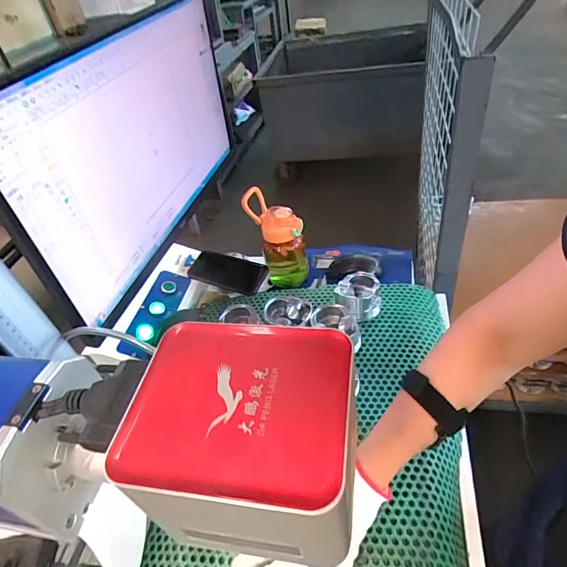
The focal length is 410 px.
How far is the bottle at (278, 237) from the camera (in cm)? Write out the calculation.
Endpoints: (258, 187), (295, 288)
Physical size: about 21.8 cm
Size in pixels = sqrt((295 - 258)^2 + (288 - 187)^2) = 108 px
Depth = focal length * physical size / size in pixels = 410 * 21.8 / 108 = 82.8 cm
